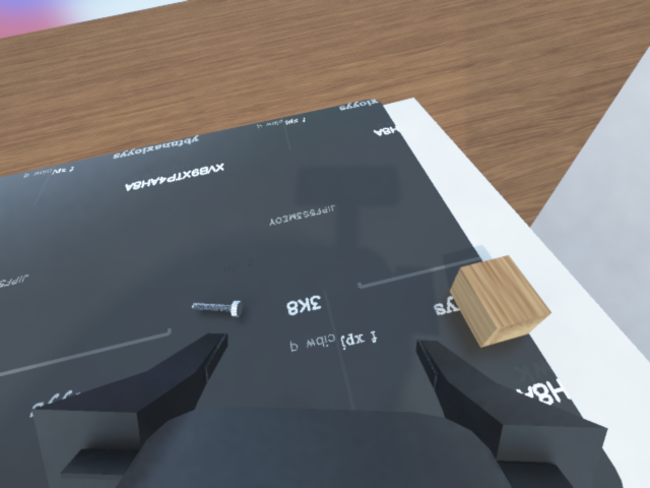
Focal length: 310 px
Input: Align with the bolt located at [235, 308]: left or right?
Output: Easy: left.
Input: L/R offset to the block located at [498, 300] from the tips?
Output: About 86 mm to the right.
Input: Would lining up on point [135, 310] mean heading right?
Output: nope
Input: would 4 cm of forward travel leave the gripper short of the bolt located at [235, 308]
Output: yep
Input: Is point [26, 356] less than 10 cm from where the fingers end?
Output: nope
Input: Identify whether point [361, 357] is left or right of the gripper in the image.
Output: Right, that's it.
